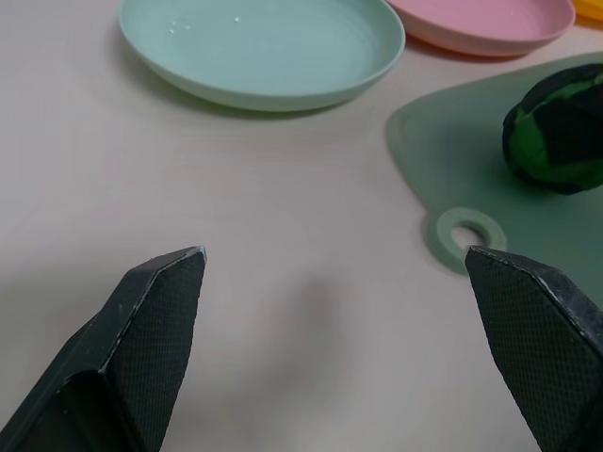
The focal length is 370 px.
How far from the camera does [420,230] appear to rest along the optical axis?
7.28 inches

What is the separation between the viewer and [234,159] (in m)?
0.200

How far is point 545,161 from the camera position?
0.183 m

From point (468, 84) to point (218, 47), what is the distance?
18.2 cm

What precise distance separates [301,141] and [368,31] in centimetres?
13.5

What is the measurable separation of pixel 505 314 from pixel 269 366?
0.269 feet

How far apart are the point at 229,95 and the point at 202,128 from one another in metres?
0.024

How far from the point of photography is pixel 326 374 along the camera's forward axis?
0.135 metres

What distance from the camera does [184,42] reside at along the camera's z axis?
0.254 metres

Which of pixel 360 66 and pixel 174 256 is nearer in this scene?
pixel 174 256

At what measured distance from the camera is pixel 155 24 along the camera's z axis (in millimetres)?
252

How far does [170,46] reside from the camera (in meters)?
0.246

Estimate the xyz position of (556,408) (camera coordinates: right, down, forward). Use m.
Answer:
(0.046, 0.033, 0.066)

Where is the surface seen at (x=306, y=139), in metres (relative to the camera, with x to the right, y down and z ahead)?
(0.003, -0.051, 0.217)

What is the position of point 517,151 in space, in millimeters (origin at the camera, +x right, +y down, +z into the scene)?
(113, -40, 192)

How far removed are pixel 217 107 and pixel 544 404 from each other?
0.211 metres

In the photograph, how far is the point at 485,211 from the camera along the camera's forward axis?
194 mm

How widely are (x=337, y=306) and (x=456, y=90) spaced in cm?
19.4

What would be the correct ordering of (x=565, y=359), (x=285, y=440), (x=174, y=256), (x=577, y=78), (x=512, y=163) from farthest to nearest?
(x=512, y=163) → (x=577, y=78) → (x=285, y=440) → (x=174, y=256) → (x=565, y=359)

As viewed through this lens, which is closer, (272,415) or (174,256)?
(174,256)

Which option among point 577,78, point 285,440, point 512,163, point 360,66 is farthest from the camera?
point 360,66

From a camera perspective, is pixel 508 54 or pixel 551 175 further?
pixel 508 54

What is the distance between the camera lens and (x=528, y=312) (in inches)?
2.89
